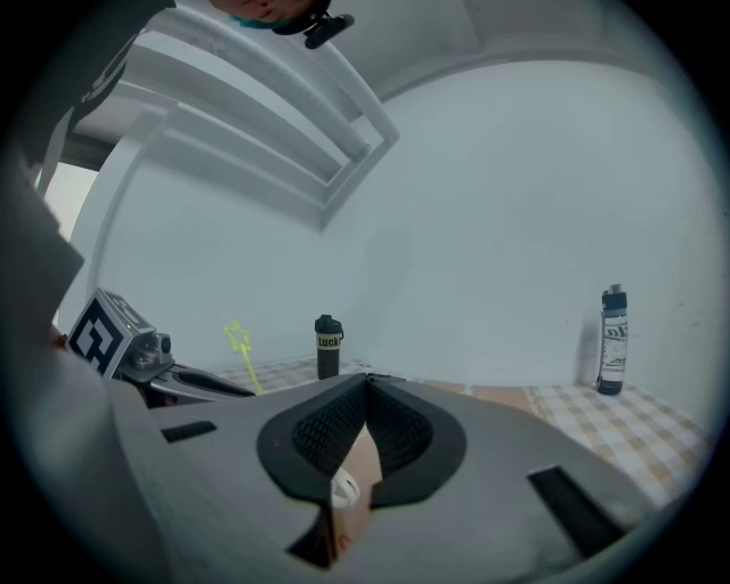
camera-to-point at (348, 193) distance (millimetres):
884
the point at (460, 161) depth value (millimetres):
539
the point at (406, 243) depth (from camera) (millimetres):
641
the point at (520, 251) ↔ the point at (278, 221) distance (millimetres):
983
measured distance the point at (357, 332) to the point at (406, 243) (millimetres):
418
